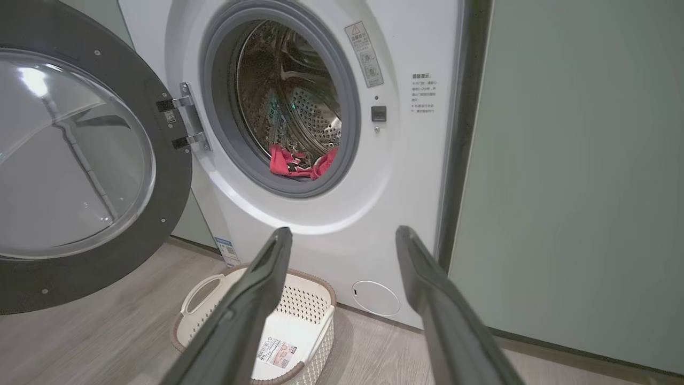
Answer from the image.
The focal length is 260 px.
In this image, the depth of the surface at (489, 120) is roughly 34.0cm.
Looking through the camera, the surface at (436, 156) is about 37.9cm away.
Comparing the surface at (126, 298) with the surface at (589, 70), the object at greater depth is the surface at (126, 298).
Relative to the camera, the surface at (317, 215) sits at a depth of 56.8cm.
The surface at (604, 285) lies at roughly 38.9cm from the camera.
